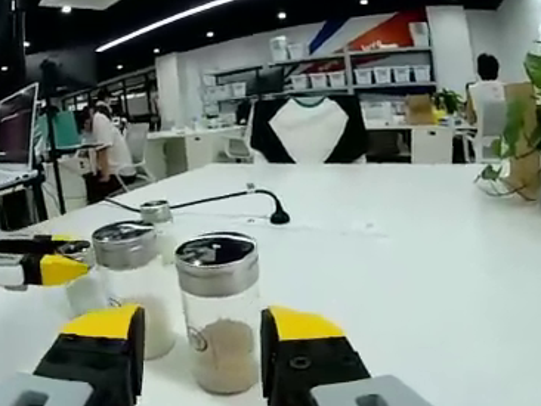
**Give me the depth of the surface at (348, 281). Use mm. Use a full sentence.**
Relative to the camera, the surface at (348, 281) sits at a depth of 370 mm.

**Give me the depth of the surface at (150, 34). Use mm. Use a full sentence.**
Relative to the camera, the surface at (150, 34) sits at a depth of 4548 mm.

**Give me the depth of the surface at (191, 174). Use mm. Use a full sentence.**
Relative to the camera, the surface at (191, 174) sits at a depth of 1108 mm.

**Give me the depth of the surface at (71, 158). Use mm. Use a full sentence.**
Relative to the camera, the surface at (71, 158) sits at a depth of 2045 mm.

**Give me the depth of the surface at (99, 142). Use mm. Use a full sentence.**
Relative to the camera, the surface at (99, 142) sits at a depth of 2123 mm.

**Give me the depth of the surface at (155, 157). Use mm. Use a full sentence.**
Relative to the camera, the surface at (155, 157) sits at a depth of 3864 mm.

